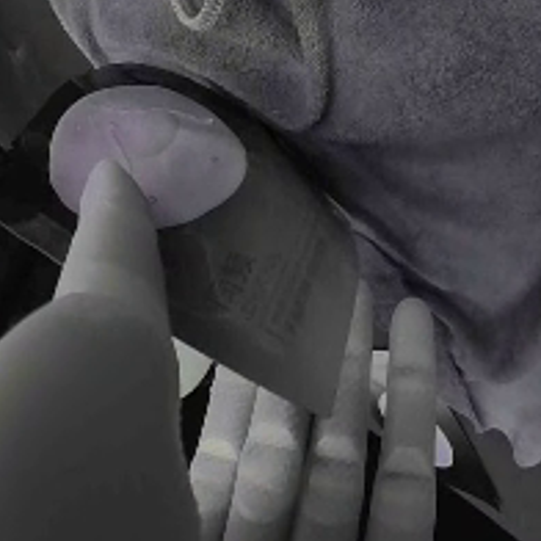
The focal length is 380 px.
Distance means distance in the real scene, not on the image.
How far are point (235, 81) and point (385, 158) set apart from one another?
0.065m

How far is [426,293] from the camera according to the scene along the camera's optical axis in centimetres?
18.9

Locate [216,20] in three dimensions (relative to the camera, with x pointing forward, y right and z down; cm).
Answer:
(11.9, -1.3, -6.7)

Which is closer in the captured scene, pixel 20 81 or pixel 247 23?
pixel 247 23

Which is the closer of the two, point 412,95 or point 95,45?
point 412,95

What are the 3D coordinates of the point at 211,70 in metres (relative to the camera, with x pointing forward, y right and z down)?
(0.160, -0.022, -0.071)

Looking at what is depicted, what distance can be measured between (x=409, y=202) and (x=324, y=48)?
6.1 cm

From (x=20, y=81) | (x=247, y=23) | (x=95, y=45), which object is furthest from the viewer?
(x=20, y=81)

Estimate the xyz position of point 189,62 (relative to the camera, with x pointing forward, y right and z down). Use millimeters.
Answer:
(162, -31, -76)

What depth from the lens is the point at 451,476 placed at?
33.2 centimetres

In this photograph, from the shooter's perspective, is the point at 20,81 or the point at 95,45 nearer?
the point at 95,45

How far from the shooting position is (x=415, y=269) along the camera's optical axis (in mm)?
185

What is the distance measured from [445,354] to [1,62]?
17.28 inches

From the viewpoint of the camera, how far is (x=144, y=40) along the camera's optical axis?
0.548 ft

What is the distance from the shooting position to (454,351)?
0.192 meters

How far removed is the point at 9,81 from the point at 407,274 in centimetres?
42.1

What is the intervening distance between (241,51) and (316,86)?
35 millimetres

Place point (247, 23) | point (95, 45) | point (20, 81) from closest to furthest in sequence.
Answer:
point (247, 23)
point (95, 45)
point (20, 81)

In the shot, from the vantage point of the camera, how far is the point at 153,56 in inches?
6.96

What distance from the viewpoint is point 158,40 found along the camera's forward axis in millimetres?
163

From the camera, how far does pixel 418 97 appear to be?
4.88 inches

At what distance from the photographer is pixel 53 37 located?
0.235m
